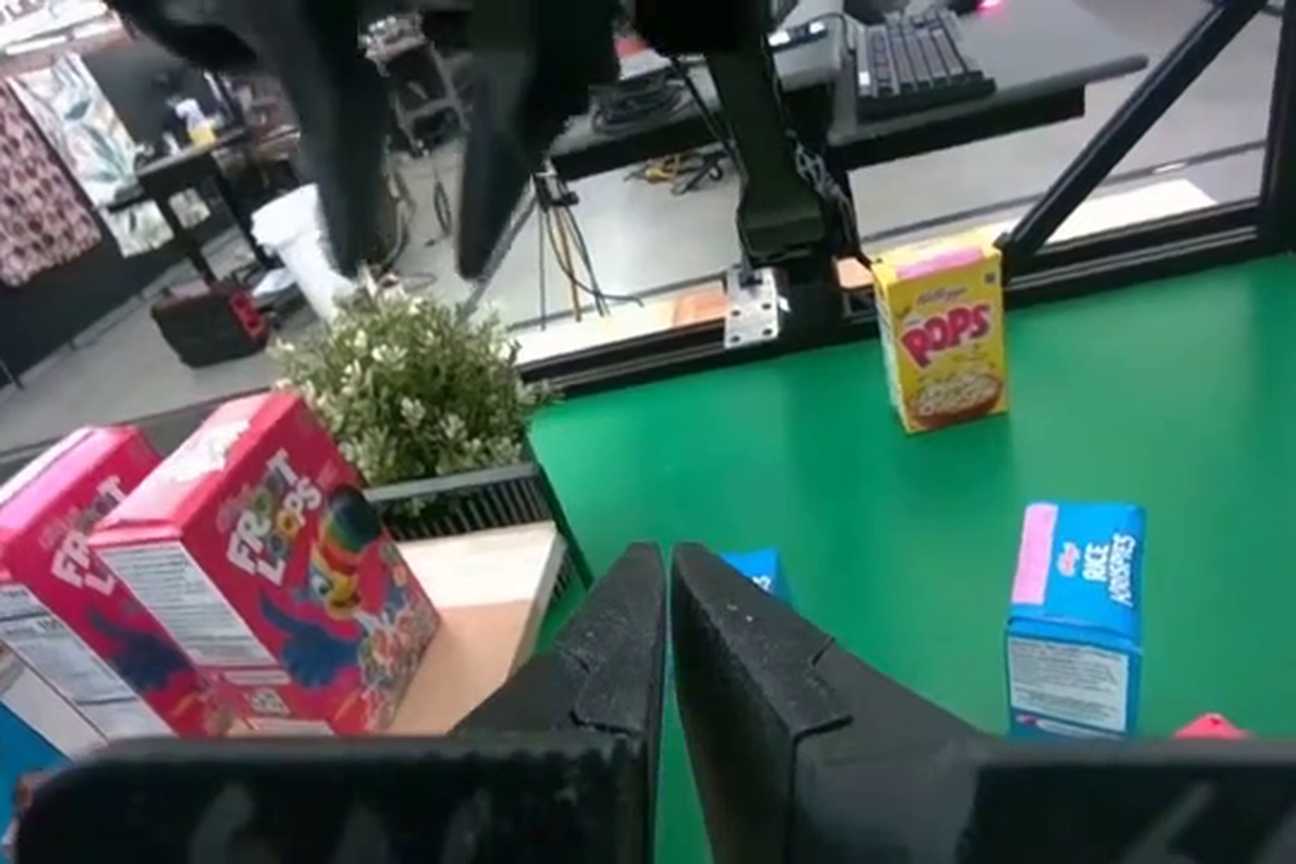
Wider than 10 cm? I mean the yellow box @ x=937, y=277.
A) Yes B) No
B
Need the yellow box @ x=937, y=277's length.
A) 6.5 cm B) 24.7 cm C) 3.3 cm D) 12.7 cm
D
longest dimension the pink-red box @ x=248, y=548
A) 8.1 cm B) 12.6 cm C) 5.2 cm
B
